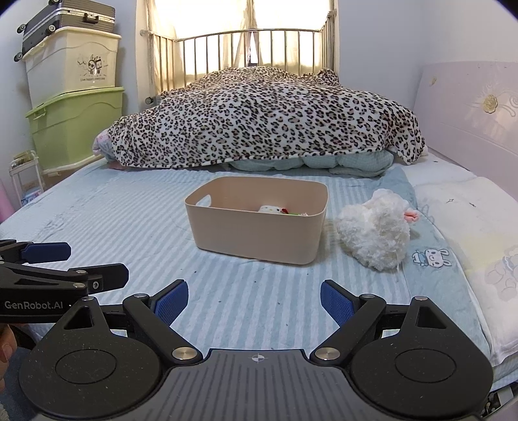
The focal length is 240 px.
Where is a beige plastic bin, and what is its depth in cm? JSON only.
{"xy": [256, 230], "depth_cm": 45.1}
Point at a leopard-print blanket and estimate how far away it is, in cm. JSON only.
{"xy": [265, 120], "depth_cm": 85.6}
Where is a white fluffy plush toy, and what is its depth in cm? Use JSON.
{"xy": [376, 233], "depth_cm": 43.2}
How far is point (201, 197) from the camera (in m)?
0.576
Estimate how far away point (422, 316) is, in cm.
7.4
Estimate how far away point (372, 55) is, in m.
1.120
